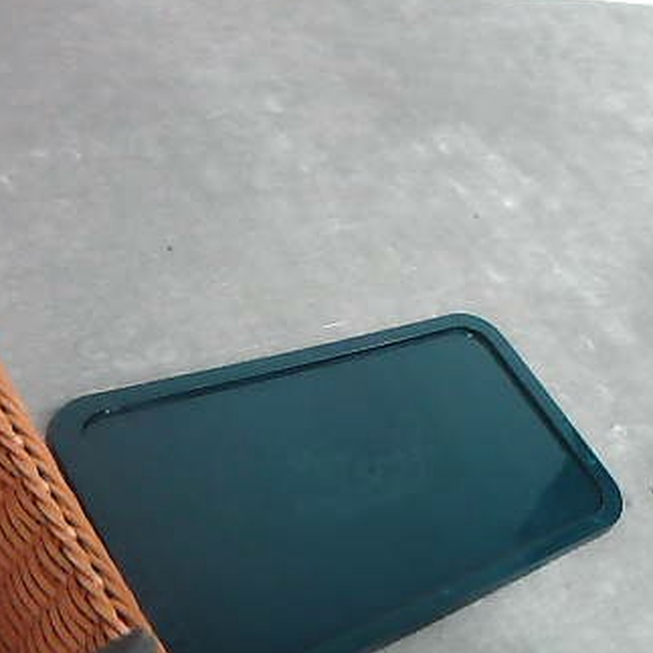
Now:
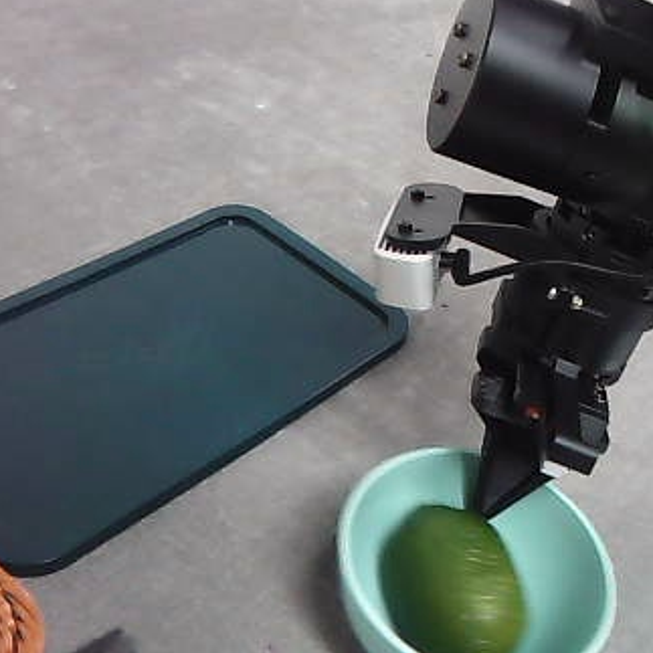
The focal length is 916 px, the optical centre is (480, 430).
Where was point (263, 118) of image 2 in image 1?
[509, 218]
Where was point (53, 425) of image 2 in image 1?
[262, 532]
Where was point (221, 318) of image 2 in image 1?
[441, 446]
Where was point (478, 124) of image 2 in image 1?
moved
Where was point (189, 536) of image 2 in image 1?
out of view
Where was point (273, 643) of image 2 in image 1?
out of view
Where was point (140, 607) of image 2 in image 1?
out of view
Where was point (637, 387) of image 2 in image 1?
out of view
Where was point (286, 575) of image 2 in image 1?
out of view
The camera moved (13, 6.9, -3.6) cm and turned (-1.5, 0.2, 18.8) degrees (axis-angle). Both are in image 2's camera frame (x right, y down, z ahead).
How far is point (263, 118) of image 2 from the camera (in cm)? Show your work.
Same point in image 1: (509, 218)
Lens distortion: small
Corrected for the turn = (509, 218) rotated by (1.5, -0.2, -18.8) degrees = (432, 195)
Disparity in x = 432 - 263 = 169 px
Pixels from centre = 432 - 480 = -48 px
Depth = (focal length · move right - pixels from centre · move ahead) / disparity = (916 · 13 - (-48) · (-3.6)) / 169 = (11908 - 172.8) / 169 = 11735.2 / 169 = 69.4 cm
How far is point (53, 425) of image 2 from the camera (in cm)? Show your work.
Same point in image 1: (262, 532)
Lens distortion: small
Corrected for the turn = (262, 532) rotated by (1.5, -0.2, -18.8) degrees = (300, 573)
Disparity in x = 300 - 53 = 247 px
Pixels from centre = 300 - 480 = -180 px
Depth = (focal length · move right - pixels from centre · move ahead) / disparity = (916 · 13 - (-180) · (-3.6)) / 247 = (11908 - 648) / 247 = 11260 / 247 = 45.6 cm
